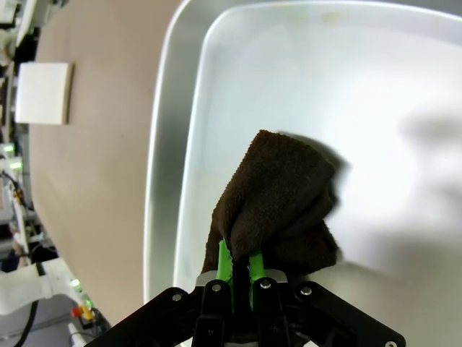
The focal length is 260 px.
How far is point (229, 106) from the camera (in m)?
0.174
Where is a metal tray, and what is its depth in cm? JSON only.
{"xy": [358, 77], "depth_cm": 12.2}
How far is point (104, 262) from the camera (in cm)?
34.6
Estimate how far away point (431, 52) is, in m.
0.094
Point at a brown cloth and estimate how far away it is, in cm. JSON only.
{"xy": [275, 202], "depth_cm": 12.4}
